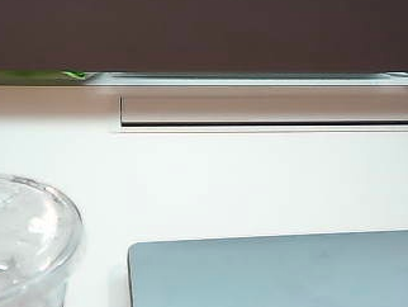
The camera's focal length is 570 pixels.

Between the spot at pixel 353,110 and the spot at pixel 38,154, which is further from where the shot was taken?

The spot at pixel 353,110.

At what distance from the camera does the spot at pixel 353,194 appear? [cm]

51.2 cm.

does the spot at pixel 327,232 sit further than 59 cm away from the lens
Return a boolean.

False

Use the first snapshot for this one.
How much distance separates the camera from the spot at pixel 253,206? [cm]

48.3 cm.

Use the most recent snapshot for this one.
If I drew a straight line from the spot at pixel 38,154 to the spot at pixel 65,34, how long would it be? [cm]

20.7 cm.

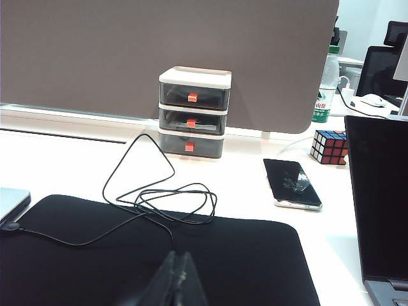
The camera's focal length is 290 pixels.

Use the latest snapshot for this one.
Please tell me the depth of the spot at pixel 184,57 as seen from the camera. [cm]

65.3 cm.

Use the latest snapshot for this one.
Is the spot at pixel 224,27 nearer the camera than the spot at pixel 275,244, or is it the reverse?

The spot at pixel 275,244.

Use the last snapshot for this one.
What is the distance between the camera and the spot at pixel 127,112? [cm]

72.5 cm.

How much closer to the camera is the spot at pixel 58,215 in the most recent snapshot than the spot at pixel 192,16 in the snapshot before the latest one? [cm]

32.7 cm.

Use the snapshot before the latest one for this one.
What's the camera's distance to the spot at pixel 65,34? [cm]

69.2 cm.

